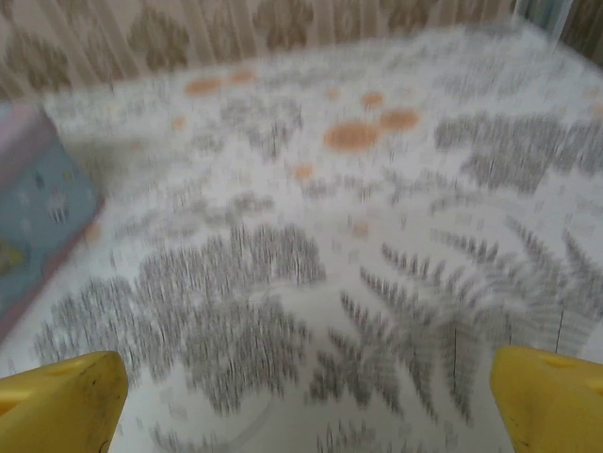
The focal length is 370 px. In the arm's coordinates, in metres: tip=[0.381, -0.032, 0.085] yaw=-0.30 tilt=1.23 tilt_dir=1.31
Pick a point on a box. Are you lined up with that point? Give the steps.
Box: pixel (49, 200)
Going straight down, the gripper lands at: (331, 444)
Error right in the picture ≈ -0.155 m
Error up in the picture ≈ 0.124 m
Picture right, in the arm's axes = (cos(yaw), sin(yaw)) = (cos(-0.30), sin(-0.30)) = (0.955, -0.296)
Picture up, in the arm's axes = (-sin(yaw), cos(yaw)) = (0.296, 0.955)
Move = error right × picture right + error up × picture up = -0.155 × (0.955, -0.296) + 0.124 × (0.296, 0.955) = (-0.111, 0.164) m
Goal = tip + move = (0.381, -0.032) + (-0.111, 0.164) = (0.270, 0.132) m
Distance to move = √((-0.111)² + 0.164²) = 0.198 m
Lined up (within 0.02 m)? 0.198 ≥ 0.02, so no
